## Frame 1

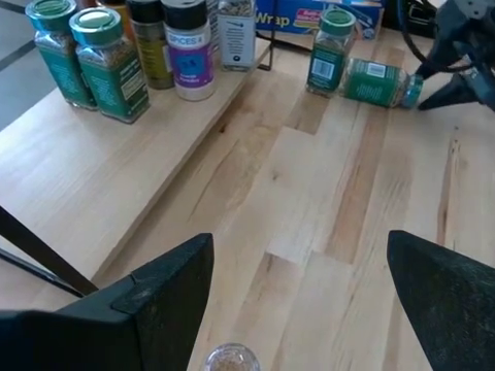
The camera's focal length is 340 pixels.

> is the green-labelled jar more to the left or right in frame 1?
right
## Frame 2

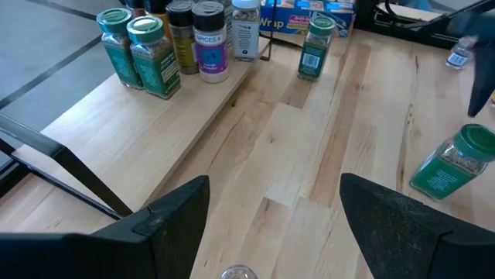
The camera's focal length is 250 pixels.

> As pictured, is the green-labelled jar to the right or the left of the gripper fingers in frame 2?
right
